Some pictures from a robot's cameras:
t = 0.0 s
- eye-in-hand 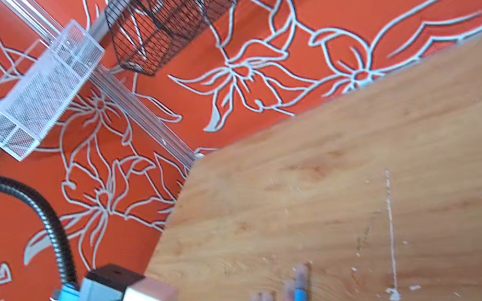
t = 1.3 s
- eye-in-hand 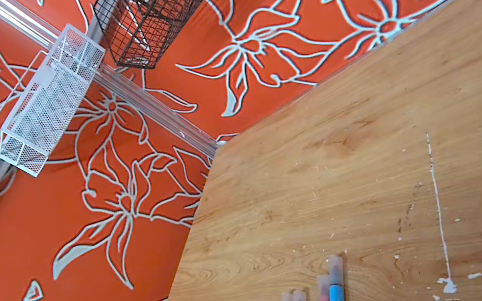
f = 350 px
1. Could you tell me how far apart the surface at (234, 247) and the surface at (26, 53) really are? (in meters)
The 3D distance between the surface at (234, 247) and the surface at (26, 53) comes to 0.613m.
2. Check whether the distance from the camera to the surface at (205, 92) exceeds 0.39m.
Yep
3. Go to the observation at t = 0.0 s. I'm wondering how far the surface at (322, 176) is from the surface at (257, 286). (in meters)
As the crow flies, the surface at (257, 286) to the surface at (322, 176) is 0.192m.
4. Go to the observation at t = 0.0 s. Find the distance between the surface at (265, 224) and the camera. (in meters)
The surface at (265, 224) lies at roughly 0.598m from the camera.
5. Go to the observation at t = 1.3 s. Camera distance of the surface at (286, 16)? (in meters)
The surface at (286, 16) has a depth from the camera of 0.635m.
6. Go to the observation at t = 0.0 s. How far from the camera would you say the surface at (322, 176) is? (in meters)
Along the camera's viewing axis, the surface at (322, 176) is 0.581m out.
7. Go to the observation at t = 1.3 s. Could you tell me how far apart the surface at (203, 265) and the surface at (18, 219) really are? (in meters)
The surface at (18, 219) lies at a distance from the surface at (203, 265) of about 0.378m.
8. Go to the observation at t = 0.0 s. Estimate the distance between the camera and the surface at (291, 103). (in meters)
In camera coordinates, the surface at (291, 103) has a depth of 0.779m.
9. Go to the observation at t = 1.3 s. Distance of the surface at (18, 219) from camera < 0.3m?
Nope
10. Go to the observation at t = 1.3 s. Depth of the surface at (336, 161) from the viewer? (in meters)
From the look of it, the surface at (336, 161) is 0.533m from the camera.
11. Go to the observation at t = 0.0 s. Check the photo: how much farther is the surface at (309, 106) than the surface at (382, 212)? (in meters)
The camera's distance to the surface at (309, 106) is greater than its distance to the surface at (382, 212) by 0.307m.
